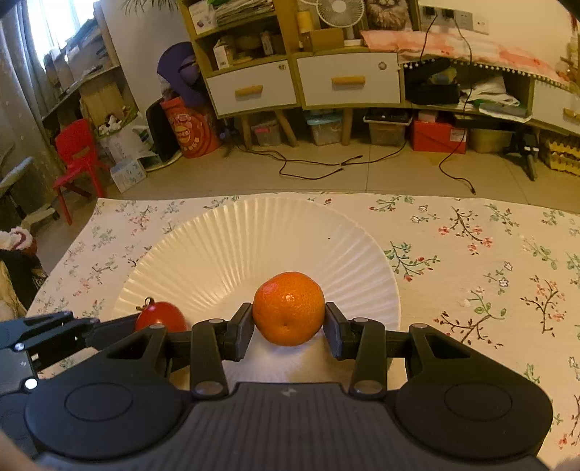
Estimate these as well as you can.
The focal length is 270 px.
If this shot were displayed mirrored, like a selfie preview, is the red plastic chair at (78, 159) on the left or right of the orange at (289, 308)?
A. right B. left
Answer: A
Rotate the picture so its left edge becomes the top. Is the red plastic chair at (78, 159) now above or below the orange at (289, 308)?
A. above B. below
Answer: A
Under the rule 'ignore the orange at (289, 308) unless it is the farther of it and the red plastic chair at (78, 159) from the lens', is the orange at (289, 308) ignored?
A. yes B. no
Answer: A
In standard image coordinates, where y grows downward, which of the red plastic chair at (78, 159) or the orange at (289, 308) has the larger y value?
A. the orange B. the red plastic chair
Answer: A
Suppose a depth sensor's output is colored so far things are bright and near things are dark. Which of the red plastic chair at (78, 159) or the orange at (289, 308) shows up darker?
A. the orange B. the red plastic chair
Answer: A
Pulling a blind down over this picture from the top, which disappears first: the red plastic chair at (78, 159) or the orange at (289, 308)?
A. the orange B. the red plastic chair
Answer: B
